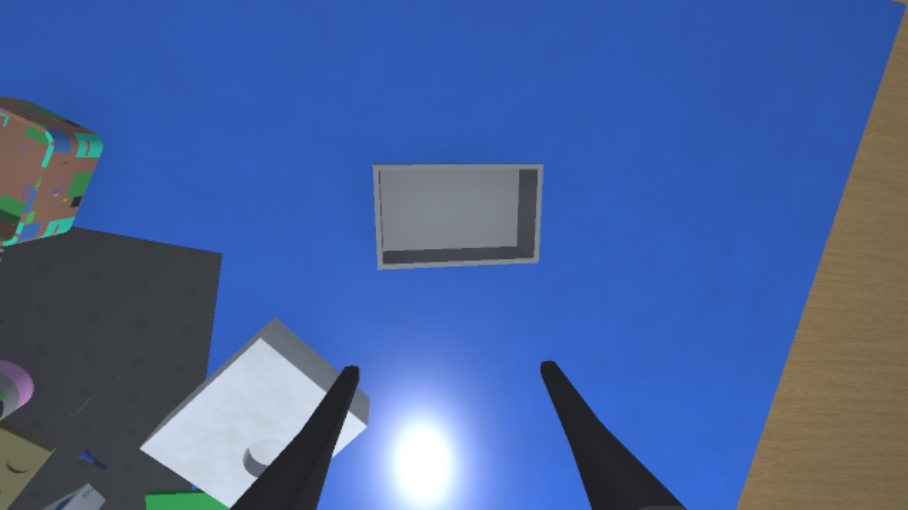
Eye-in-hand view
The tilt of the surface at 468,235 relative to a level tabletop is 0°.
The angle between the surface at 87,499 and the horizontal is 90°.
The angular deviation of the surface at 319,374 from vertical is 0°.
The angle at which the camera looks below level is 74°.
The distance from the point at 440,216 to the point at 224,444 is 29 centimetres.
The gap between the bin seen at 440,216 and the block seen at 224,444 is 12 centimetres.
